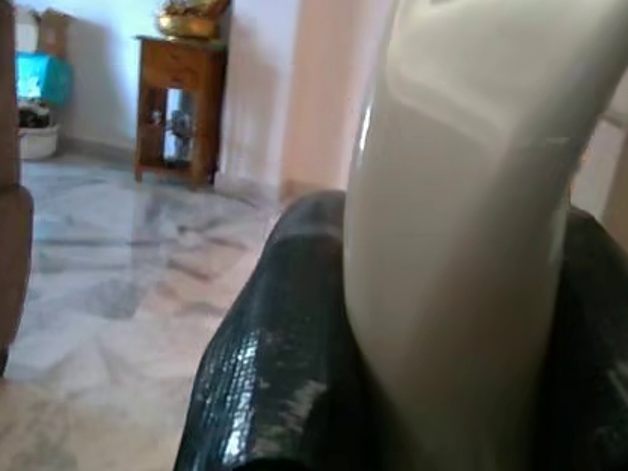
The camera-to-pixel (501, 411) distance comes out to 6 cm.
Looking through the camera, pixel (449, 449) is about 6 cm away.
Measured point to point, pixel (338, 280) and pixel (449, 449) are 2 cm apart.
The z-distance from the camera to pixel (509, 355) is 6 cm.
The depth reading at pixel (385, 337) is 6 cm.
